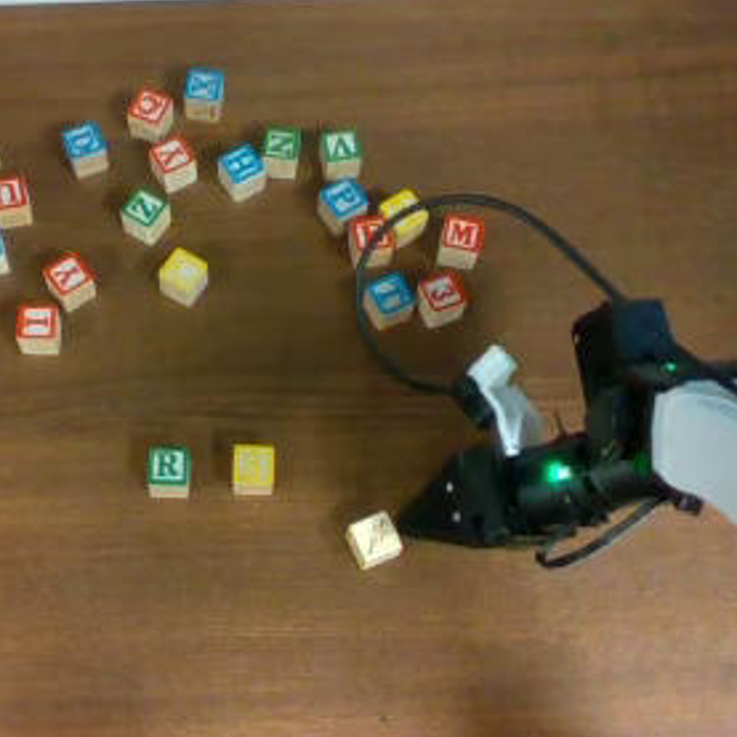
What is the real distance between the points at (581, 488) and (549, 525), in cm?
4.1
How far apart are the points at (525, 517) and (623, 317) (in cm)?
14.6
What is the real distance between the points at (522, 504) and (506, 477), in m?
0.02
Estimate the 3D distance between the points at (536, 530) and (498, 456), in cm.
5.7
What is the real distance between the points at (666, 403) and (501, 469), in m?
0.16
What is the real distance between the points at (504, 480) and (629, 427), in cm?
12.1
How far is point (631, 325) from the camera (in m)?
0.78
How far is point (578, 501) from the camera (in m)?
0.79
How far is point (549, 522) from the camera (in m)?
0.81
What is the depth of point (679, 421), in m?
0.66
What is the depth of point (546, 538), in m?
0.82
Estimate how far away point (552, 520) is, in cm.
80.4
